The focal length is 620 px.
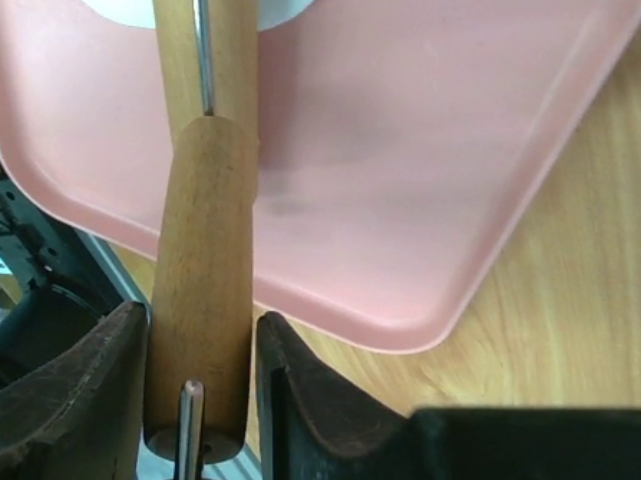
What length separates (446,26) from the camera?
186 millimetres

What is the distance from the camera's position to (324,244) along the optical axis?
26.2cm

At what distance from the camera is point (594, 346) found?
0.827ft

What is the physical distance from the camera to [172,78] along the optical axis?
0.555 ft

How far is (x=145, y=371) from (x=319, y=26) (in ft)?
0.409

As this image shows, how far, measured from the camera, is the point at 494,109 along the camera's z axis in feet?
0.651

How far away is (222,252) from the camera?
14.0cm

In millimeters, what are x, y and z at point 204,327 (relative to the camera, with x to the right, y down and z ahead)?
(-25, 18, 127)

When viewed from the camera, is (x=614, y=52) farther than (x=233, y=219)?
Yes

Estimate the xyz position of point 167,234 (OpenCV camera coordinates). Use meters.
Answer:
(-0.037, -0.001, 0.144)

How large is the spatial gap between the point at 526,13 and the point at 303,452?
0.476ft

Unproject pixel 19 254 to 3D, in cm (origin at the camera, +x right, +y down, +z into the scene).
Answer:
(-18.3, 0.9, 35.2)

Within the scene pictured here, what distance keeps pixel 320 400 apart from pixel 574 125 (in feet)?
0.452

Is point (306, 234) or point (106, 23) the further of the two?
point (306, 234)

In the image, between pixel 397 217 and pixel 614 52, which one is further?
pixel 397 217

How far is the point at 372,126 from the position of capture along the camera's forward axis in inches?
8.54

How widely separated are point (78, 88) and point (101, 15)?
0.041m

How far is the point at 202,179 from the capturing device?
0.495 ft

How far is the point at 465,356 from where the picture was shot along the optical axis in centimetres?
28.1

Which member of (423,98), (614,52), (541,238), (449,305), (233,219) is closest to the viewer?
(233,219)

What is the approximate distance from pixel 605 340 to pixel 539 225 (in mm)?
59

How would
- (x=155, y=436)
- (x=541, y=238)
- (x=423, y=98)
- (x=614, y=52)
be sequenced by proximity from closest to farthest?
(x=155, y=436) < (x=614, y=52) < (x=423, y=98) < (x=541, y=238)

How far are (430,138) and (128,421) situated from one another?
0.137 meters
